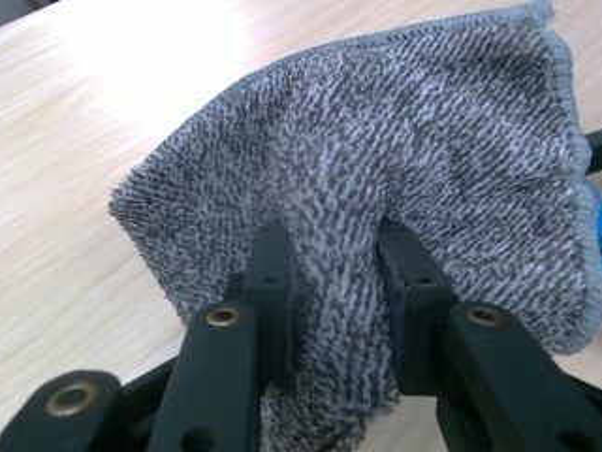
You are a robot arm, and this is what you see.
Operator: how far is it the surface at (x=476, y=98) to the surface at (x=380, y=390)
I need it in inches. A rough figure will do. Format: JSON
Robot: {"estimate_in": 3}
Operator: How far apart are the grey cloth at (x=420, y=159) and the surface at (x=113, y=313) in real space, point to point? I need it in inches. A rough figure will do. Format: JSON
Robot: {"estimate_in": 6}
Operator: Which one's nearer, the surface at (x=505, y=341) or the surface at (x=113, y=313)? Format: JSON
Robot: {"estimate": "surface at (x=505, y=341)"}
Operator: From this vantage point, how far off is the grey cloth at (x=420, y=159)? I need it in inches. A rough figure will do. Format: JSON
Robot: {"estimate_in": 4}
Operator: So how far away from us is the surface at (x=373, y=289) in this picture? I need it in inches. A rough figure will do. Format: JSON
Robot: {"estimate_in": 3}
Operator: The surface at (x=100, y=176) and the surface at (x=476, y=98): which of them is farther from the lens? Format: JSON
Robot: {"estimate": "surface at (x=100, y=176)"}
Operator: Which is farther away in this picture, the surface at (x=380, y=390) or the surface at (x=2, y=85)? Format: JSON
Robot: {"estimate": "surface at (x=2, y=85)"}
